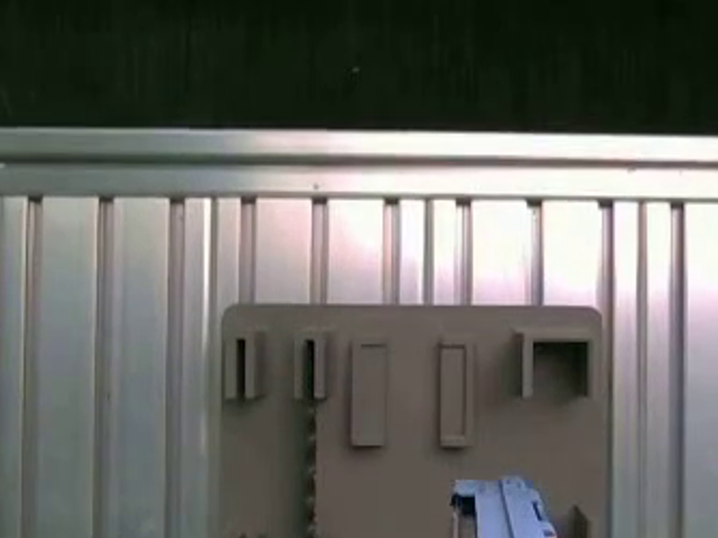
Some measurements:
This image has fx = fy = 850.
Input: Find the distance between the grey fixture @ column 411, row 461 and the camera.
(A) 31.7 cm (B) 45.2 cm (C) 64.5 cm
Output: B
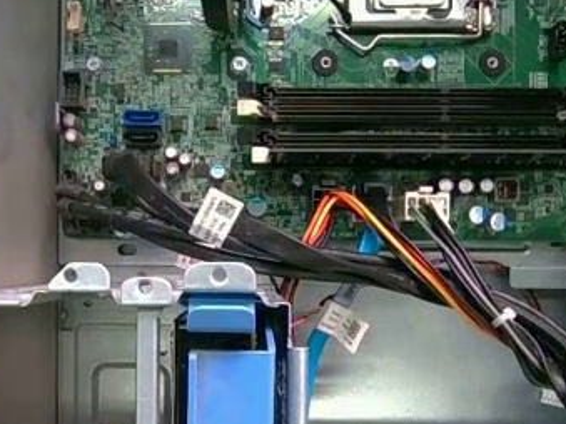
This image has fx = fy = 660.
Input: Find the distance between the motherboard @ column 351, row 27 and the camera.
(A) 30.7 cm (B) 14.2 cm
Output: A
